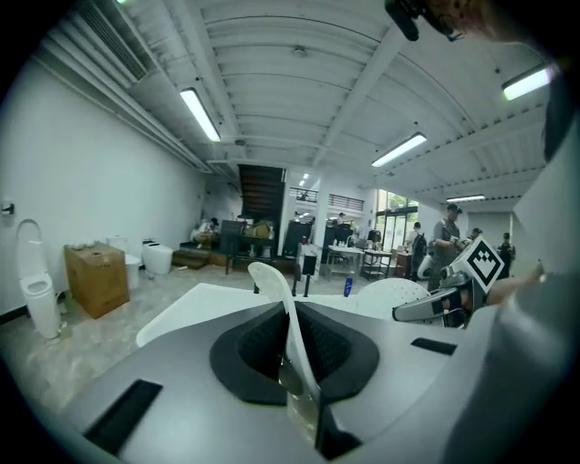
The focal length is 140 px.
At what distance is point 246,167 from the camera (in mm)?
3744

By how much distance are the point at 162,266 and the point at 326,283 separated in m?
3.488

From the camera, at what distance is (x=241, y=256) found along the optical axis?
10.306 ft

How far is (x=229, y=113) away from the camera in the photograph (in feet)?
5.440

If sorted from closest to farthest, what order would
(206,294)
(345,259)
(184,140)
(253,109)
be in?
(206,294) < (253,109) < (184,140) < (345,259)

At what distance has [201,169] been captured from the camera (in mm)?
3517

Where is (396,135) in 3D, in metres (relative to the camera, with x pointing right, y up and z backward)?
(1.932, 1.751, -1.778)

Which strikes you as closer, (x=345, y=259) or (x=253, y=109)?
(x=253, y=109)

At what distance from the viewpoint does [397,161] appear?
8.447ft

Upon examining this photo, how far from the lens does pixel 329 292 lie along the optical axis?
260.0 cm

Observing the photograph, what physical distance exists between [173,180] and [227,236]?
2.051 m

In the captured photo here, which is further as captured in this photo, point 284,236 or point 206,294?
point 284,236

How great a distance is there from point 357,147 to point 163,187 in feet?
14.369

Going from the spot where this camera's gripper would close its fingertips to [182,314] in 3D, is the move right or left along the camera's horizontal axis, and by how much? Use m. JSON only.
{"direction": "left", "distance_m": 0.675}

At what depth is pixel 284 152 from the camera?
10.280 feet

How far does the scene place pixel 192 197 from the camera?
3658 millimetres

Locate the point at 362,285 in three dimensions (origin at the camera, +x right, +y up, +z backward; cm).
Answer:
(180.0, -129.2, -303.2)

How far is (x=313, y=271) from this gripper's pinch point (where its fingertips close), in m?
3.064

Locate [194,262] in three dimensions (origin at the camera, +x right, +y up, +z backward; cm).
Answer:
(-221.4, -69.7, -281.6)

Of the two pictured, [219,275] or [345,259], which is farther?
[345,259]

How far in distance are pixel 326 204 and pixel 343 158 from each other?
49.46 inches

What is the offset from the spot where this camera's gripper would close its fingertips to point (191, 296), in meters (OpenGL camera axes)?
(-0.721, -0.418, -0.721)

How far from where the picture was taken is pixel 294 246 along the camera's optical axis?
143.07 inches

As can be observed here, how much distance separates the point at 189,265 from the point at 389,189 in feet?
19.608

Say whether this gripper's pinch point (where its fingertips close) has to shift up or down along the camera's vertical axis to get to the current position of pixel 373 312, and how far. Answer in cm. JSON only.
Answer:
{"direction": "down", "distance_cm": 8.7}

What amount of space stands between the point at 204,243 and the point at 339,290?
3787mm

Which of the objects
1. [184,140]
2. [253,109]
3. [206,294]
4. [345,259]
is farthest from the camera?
[345,259]
